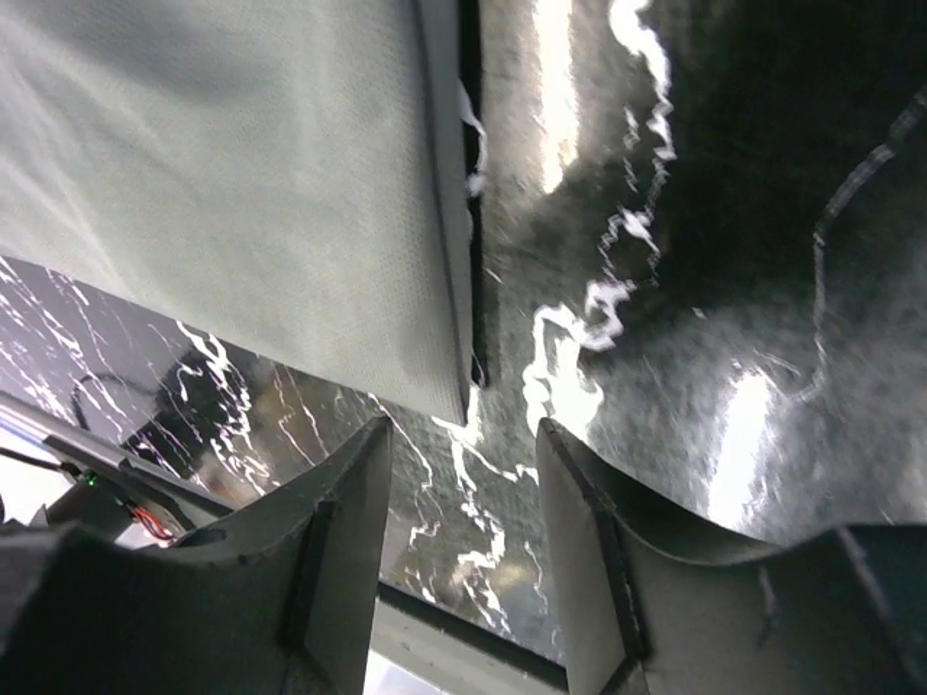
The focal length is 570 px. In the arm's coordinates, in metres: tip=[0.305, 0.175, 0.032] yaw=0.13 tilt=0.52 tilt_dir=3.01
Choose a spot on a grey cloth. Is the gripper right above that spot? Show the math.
Grey cloth: pixel (239, 165)
Spot straight below the gripper: (503, 370)
Gap right in the picture ~ -0.072 m
Gap up in the picture ~ 0.053 m
Picture right, in the arm's axes = (cos(yaw), sin(yaw)) = (cos(0.13), sin(0.13)) = (0.992, 0.130)
Picture up, in the arm's axes = (-sin(yaw), cos(yaw)) = (-0.130, 0.992)
Move = gap right * picture right + gap up * picture up = -0.072 * (0.992, 0.130) + 0.053 * (-0.130, 0.992) = (-0.078, 0.043) m
New position = tip + move = (0.305, 0.175) + (-0.078, 0.043) = (0.227, 0.218) m
Length of the move = sqrt((-0.078)**2 + 0.043**2) = 0.089 m
Lined up (within 0.02 m)? 0.089 >= 0.02, so no
